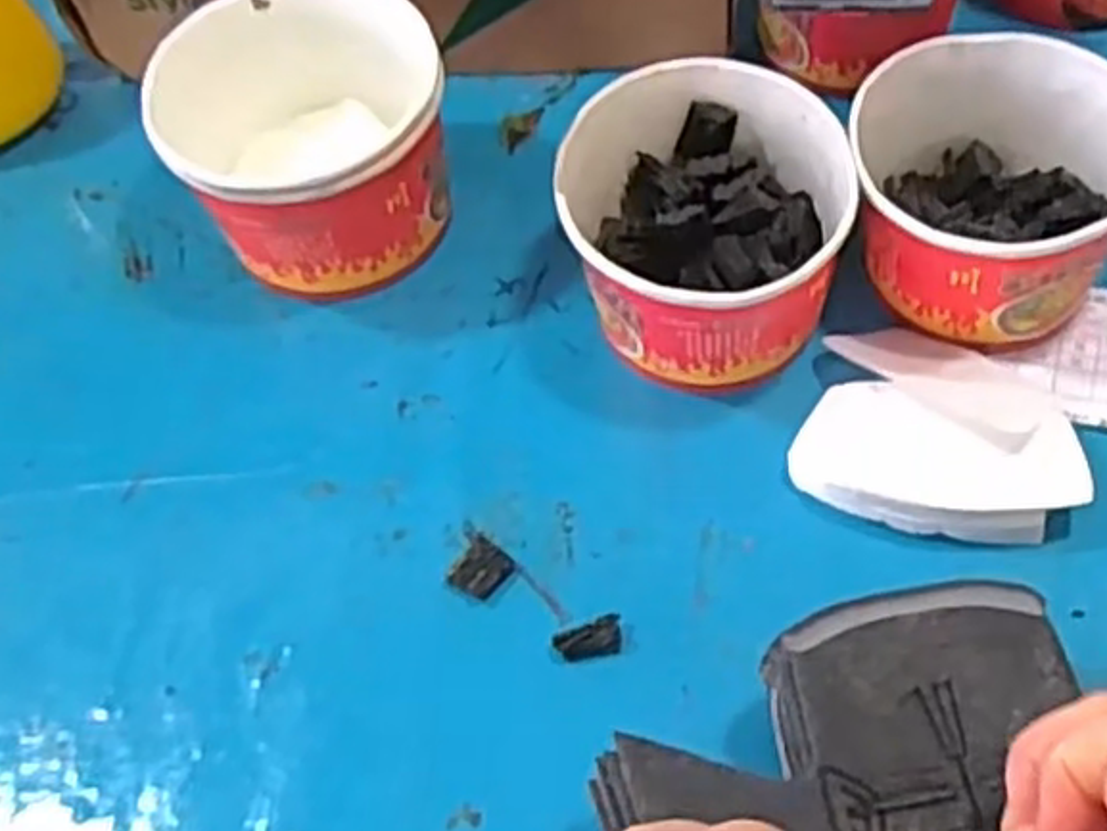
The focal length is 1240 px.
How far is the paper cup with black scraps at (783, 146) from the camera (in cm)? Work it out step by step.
Edges: (704, 57), (706, 392)
Actual size ≈ 13.8 cm
Apparent size = sqrt((706 - 704)^2 + (392 - 57)^2) = 335 px
Depth = focal length * actual size / apparent size = 1240 * 13.8 / 335 = 51.1 cm
